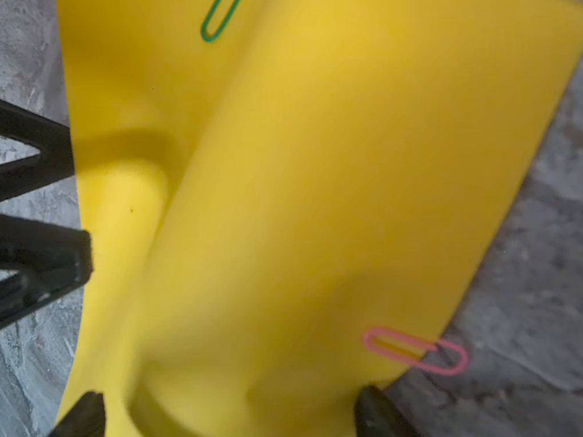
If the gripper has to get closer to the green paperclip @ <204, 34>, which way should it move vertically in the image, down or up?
up
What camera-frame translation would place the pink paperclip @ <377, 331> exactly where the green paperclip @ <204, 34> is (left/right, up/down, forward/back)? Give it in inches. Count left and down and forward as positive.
+1.7, -2.9, +1.0
